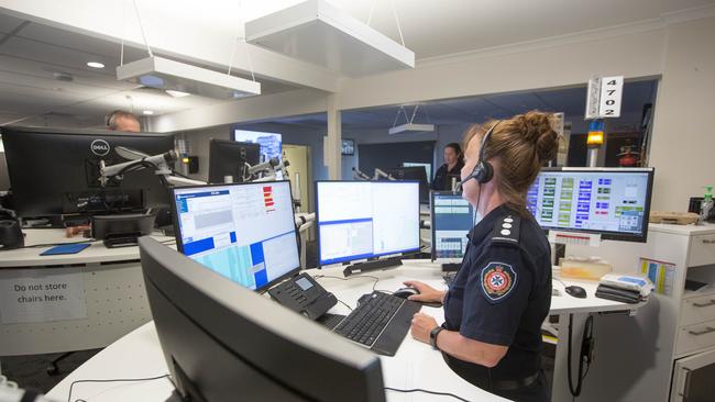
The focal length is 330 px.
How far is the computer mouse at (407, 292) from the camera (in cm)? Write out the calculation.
Endpoints: (392, 292), (418, 292)
Actual size: about 10.7 cm
Size in the image = 418 - 392 = 26 px
Depth = focal length * actual size / size in the image = 330 * 10.7 / 26 = 135.8 cm
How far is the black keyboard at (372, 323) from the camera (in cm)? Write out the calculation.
Endpoints: (341, 320), (398, 350)
Actual size: about 21.6 cm
Size in the image = sqrt((398 - 341)^2 + (350 - 320)^2) = 64 px
Depth = focal length * actual size / size in the image = 330 * 21.6 / 64 = 111.4 cm
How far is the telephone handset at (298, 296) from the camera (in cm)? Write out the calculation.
Endpoints: (283, 281), (325, 314)
Actual size: about 18.8 cm
Size in the image = sqrt((325 - 283)^2 + (314 - 281)^2) = 53 px
Depth = focal length * actual size / size in the image = 330 * 18.8 / 53 = 117.1 cm
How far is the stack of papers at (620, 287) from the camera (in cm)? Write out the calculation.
Endpoints: (597, 285), (651, 291)
Actual size: about 24.3 cm
Size in the image = sqrt((651 - 597)^2 + (291 - 285)^2) = 54 px
Depth = focal length * actual size / size in the image = 330 * 24.3 / 54 = 148.5 cm
